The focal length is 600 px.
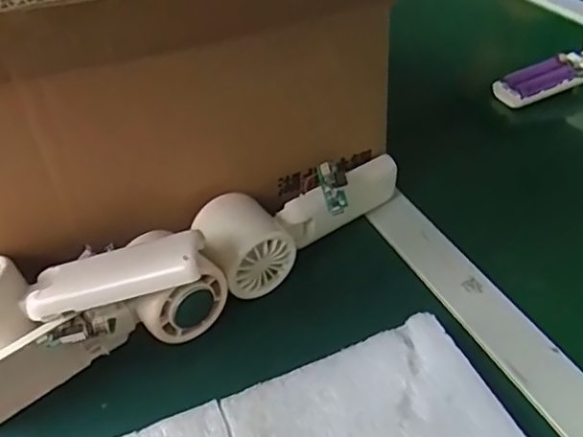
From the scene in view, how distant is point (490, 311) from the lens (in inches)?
15.47

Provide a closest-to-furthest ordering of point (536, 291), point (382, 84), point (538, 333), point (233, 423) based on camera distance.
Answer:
point (233, 423), point (538, 333), point (382, 84), point (536, 291)

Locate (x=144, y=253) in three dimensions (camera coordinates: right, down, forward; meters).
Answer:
(-0.087, 0.021, 0.351)

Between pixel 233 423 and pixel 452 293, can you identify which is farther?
pixel 452 293

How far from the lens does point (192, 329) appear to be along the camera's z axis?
1.249ft

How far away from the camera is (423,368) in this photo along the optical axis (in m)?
0.345

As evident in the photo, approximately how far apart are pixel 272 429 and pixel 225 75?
21.0 centimetres

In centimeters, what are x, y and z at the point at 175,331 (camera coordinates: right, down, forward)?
(-7.2, 7.1, 37.4)

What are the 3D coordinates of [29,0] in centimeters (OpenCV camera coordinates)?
(-10.0, -8.3, 22.8)

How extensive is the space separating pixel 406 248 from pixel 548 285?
561mm

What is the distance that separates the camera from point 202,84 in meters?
0.366

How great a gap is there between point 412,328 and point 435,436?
7.1 centimetres

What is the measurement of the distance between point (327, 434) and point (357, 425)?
0.67 inches

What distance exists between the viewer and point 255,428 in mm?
323

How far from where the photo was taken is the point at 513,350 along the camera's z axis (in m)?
0.372

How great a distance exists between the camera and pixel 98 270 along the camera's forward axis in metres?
0.355

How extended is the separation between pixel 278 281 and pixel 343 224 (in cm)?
7.7

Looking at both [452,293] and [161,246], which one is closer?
[161,246]

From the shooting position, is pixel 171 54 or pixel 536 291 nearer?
pixel 171 54

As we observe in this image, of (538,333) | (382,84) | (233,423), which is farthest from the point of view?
(382,84)

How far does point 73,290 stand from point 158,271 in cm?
5.4

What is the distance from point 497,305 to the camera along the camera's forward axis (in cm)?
39.7

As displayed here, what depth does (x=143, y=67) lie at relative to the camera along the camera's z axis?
1.108 feet
